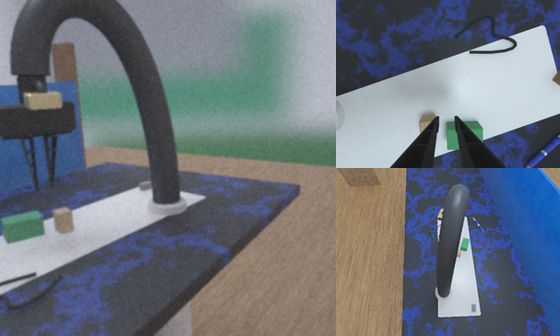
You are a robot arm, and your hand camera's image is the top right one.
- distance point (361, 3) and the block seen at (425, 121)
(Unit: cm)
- 28.5 cm
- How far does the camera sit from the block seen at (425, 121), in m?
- 0.220 m
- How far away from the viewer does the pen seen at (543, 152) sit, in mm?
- 267 mm
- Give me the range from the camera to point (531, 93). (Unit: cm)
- 26.5 cm
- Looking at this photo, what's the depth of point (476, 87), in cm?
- 26.0 cm
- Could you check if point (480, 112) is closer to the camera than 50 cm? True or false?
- True
